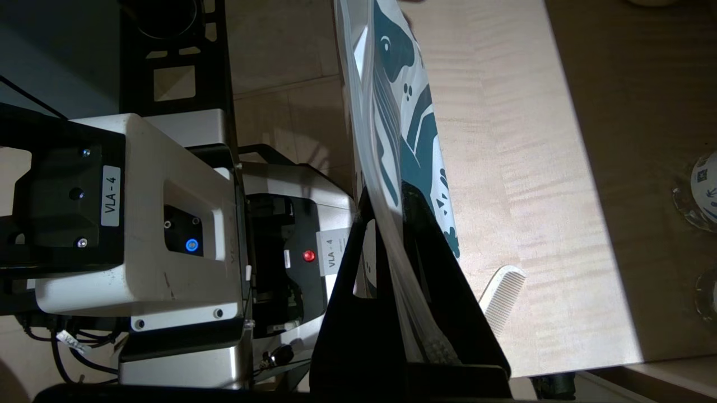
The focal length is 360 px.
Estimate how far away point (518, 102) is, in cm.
33.4
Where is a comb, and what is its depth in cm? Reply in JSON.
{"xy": [501, 293], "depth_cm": 29.7}
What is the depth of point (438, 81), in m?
0.342
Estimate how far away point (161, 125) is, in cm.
49.0
